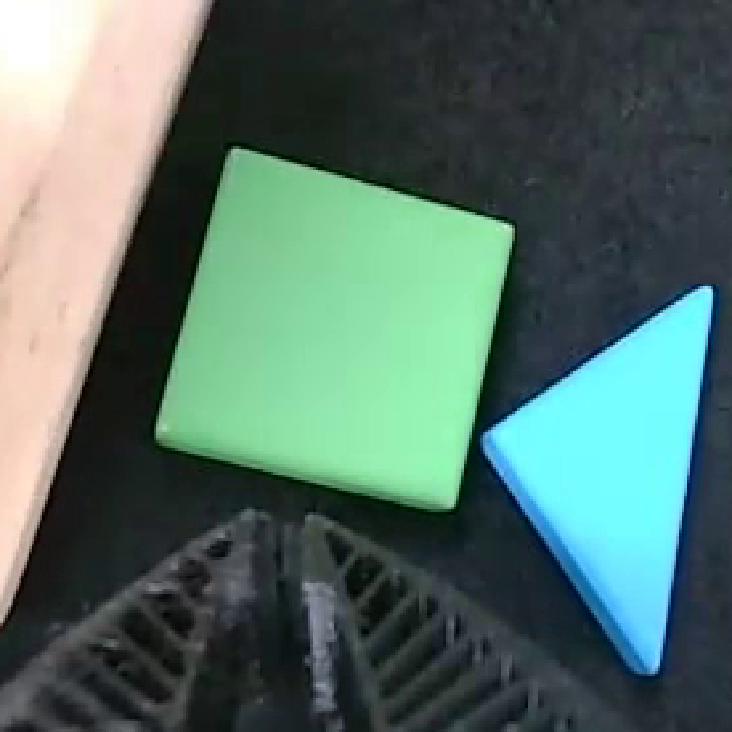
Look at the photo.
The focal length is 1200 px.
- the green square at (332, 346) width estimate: 0.036 m
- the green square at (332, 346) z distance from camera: 0.144 m
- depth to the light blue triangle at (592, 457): 0.149 m
